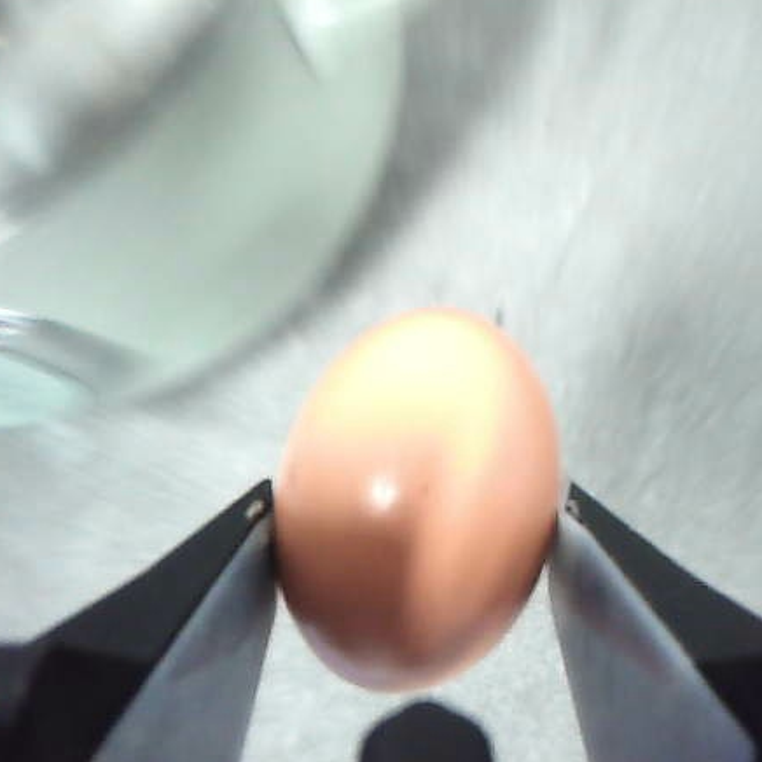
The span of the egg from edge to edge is 40 millimetres.
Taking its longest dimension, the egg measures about 56 millimetres.
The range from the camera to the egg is 100 millimetres.
